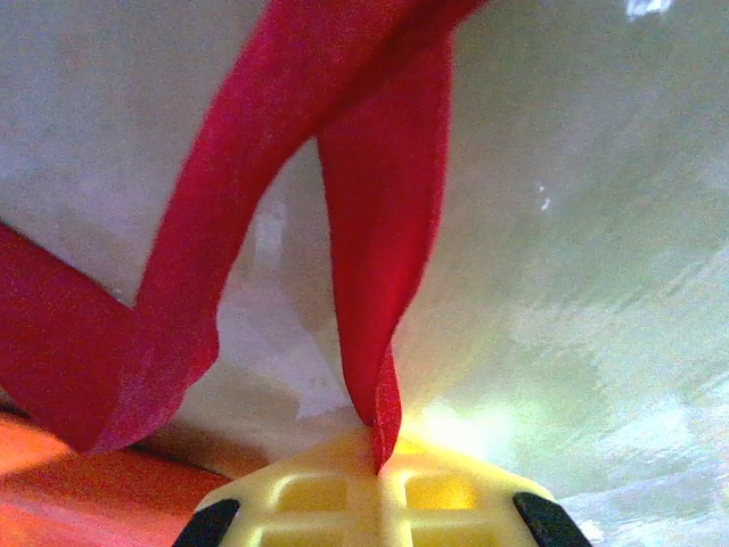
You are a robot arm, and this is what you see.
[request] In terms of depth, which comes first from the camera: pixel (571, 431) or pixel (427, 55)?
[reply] pixel (427, 55)
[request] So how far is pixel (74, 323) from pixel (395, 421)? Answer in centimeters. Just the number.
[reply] 5.5
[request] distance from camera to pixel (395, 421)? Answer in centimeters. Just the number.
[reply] 7.9
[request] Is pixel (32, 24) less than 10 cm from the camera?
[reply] Yes.
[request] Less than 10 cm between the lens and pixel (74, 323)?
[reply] Yes.
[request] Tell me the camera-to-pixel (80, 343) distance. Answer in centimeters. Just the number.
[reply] 6.9
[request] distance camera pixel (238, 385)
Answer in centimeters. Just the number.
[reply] 8.4
